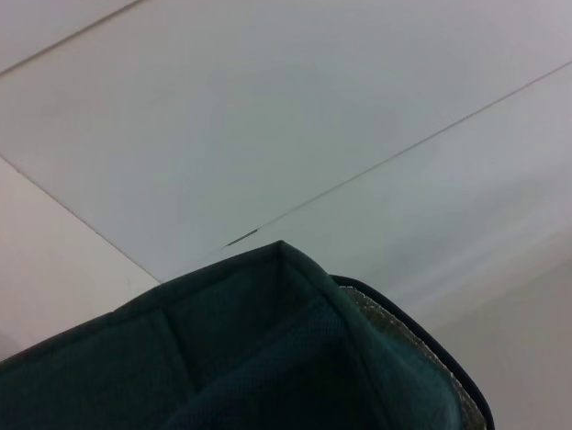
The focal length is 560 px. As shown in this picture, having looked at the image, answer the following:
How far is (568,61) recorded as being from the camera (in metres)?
0.694

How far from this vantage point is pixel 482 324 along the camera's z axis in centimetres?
163.0

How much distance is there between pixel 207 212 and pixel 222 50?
21.7 cm

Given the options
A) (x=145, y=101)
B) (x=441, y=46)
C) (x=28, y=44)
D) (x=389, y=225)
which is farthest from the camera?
(x=389, y=225)

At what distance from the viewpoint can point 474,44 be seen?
1.919 ft

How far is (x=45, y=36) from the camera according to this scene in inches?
15.07

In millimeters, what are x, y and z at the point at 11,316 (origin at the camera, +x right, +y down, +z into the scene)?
(-173, 64, 354)

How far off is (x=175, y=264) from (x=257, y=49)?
31.9cm

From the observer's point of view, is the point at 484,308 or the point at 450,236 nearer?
the point at 450,236

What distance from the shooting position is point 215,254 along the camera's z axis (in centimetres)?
70.6

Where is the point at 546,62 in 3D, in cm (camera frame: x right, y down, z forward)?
(30.7, -18.1, 67.2)

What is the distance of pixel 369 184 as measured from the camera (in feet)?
2.363

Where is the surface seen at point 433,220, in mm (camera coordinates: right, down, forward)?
(240, 10, 913)

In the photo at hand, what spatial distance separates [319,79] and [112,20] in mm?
203

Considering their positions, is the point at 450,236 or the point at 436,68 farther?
the point at 450,236

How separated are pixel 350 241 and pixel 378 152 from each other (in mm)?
201

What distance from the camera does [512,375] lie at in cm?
158.2

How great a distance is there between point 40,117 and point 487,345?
1473 mm

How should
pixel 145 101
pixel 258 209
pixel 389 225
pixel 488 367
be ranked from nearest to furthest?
pixel 145 101
pixel 258 209
pixel 389 225
pixel 488 367

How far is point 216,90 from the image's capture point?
484 mm

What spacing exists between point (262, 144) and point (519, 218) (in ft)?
2.343

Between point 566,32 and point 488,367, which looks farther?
point 488,367

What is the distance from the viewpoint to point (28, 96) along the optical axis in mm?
414
